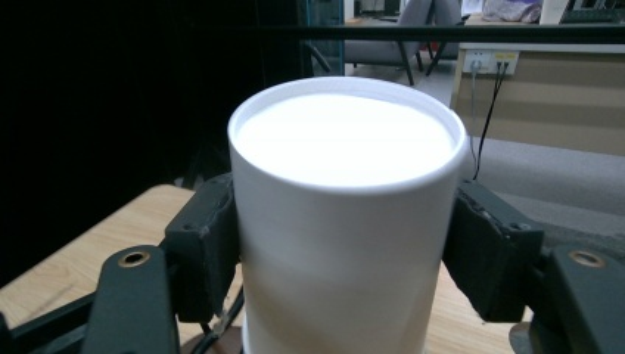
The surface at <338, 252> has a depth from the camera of 6.4 cm.
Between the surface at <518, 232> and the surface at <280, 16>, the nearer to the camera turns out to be the surface at <518, 232>.
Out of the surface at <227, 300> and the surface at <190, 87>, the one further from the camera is the surface at <190, 87>.
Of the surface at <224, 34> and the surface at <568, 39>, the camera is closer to the surface at <568, 39>.
